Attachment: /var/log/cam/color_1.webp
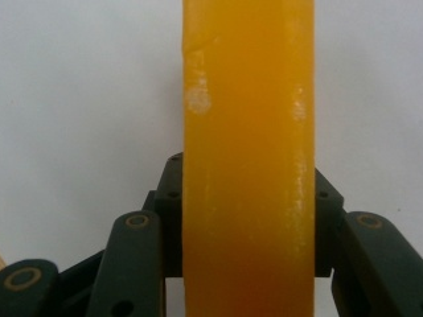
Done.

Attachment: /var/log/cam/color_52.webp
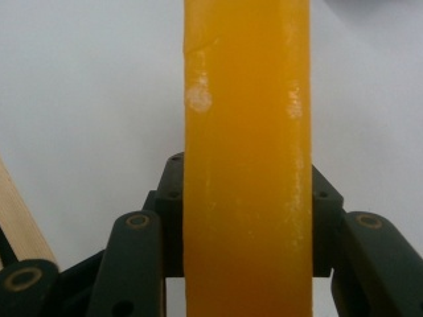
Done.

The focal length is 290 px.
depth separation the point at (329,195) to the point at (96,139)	11.4 cm
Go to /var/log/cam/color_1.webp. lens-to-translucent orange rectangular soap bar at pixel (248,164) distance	6.8 cm
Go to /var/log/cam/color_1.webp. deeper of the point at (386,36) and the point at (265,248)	the point at (386,36)
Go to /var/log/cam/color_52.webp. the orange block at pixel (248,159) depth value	6.8 cm
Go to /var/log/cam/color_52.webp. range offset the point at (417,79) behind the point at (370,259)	13.8 cm
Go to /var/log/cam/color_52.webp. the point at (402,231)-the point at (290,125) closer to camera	the point at (290,125)
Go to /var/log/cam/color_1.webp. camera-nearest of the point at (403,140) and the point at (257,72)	the point at (257,72)
